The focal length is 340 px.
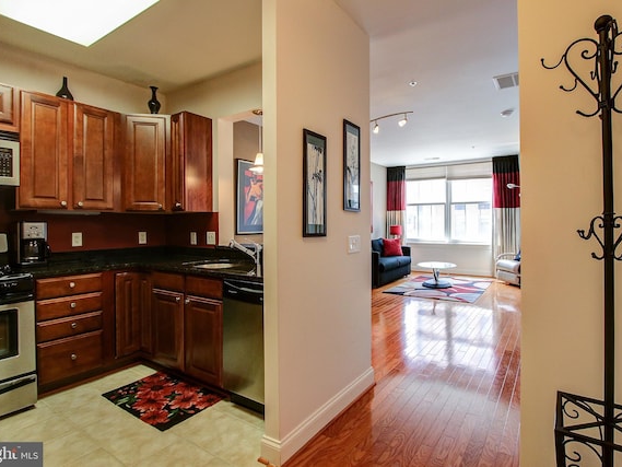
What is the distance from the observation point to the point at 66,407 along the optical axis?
7.56ft

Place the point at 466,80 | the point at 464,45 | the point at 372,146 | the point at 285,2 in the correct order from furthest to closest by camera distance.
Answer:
the point at 372,146 > the point at 466,80 > the point at 464,45 > the point at 285,2

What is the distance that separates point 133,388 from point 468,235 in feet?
24.5

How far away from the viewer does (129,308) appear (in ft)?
9.46

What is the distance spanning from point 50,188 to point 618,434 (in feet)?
11.7

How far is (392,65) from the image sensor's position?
2997 millimetres

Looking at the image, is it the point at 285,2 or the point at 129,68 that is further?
the point at 129,68

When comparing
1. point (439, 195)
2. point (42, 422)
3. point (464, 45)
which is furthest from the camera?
point (439, 195)

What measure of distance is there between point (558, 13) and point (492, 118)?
3840mm

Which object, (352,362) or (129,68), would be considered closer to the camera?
(352,362)

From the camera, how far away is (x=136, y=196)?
3081 mm

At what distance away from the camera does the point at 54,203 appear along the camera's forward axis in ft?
8.63

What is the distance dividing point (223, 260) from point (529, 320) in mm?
2528

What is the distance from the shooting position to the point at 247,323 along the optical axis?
2.13 m

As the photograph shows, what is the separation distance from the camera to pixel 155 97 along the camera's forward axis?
131 inches

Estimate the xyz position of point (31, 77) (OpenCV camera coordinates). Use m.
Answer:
(-2.27, -1.27, 2.77)

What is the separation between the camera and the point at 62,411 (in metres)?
2.25

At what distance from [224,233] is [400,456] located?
2.35 m

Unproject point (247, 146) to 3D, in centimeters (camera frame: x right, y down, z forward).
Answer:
(-75, -104, 400)

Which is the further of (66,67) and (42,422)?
(66,67)

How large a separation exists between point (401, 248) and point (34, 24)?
6960 millimetres

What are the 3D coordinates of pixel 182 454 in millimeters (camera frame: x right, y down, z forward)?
(-698, 1196, 1830)

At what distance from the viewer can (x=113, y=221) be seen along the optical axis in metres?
3.31
